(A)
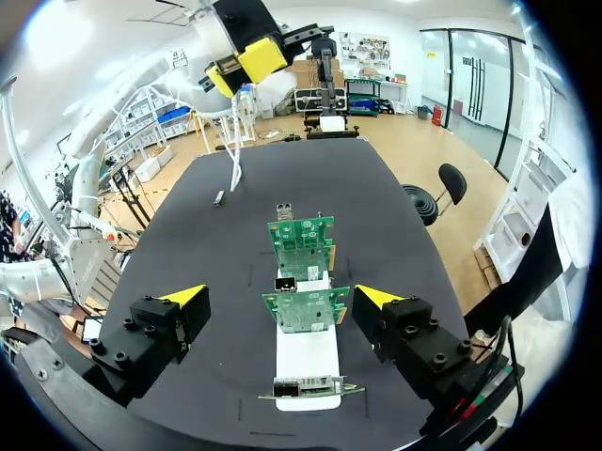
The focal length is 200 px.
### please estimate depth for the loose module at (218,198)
477 millimetres

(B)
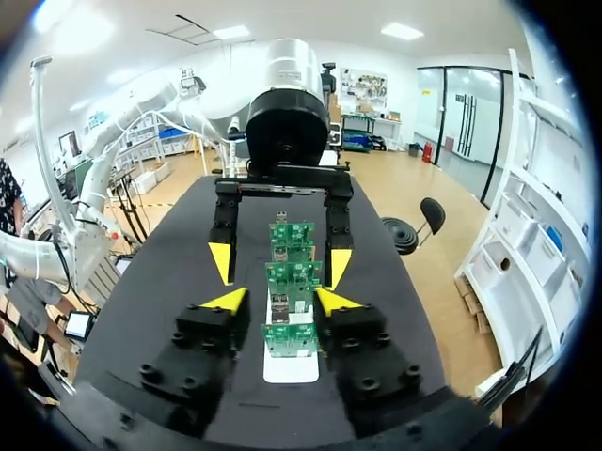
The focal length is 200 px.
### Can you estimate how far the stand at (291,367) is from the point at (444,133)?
4764 millimetres

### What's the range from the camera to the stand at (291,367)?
231 millimetres

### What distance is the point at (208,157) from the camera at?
3429 millimetres

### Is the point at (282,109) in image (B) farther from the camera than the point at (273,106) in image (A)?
No

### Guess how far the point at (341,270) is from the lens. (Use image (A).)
306 millimetres

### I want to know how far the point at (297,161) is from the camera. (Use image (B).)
185 millimetres

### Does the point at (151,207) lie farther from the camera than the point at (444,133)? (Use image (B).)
No

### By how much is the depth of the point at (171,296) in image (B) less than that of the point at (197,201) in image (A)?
164 millimetres

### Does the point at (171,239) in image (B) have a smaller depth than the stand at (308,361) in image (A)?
No

